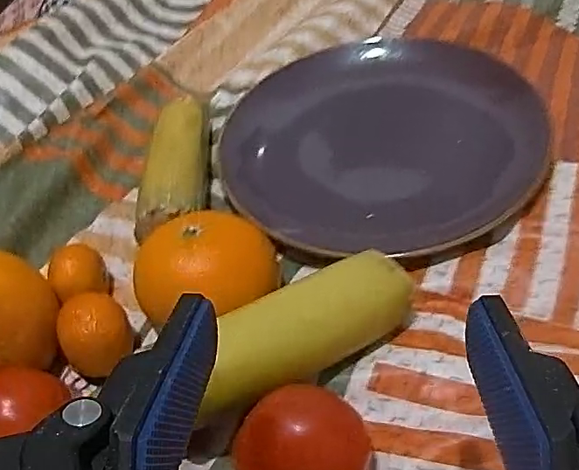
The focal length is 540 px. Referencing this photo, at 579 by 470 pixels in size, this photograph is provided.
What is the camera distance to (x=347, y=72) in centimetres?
35.5

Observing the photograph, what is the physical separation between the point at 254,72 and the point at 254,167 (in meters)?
0.100

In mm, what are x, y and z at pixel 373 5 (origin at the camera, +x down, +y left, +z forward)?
(-187, -67, 410)

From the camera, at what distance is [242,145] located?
0.319m

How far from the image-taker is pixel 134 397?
0.284 feet

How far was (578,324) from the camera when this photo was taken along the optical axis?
0.707ft

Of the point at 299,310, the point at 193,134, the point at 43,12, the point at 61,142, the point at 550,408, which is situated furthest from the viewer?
the point at 43,12

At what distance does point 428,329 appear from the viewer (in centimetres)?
22.1

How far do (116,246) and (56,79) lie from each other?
202mm

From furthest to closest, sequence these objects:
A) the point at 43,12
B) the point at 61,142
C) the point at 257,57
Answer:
the point at 43,12, the point at 257,57, the point at 61,142

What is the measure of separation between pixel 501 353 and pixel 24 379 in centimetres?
17.8

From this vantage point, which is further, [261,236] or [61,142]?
[61,142]

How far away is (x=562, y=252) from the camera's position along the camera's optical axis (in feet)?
0.760

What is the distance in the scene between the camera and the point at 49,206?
0.308m

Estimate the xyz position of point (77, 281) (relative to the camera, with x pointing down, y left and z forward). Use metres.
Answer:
(0.024, 0.101, 0.245)

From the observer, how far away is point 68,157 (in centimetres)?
32.9

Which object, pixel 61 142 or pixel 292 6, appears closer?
pixel 61 142

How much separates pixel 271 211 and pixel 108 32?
0.966 feet

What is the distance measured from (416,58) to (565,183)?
5.55 inches

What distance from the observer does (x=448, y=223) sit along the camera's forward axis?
25.4 centimetres

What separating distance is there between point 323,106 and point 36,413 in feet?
0.816

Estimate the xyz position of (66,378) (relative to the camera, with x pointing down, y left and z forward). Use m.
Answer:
(0.066, 0.101, 0.224)

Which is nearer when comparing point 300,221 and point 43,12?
point 300,221
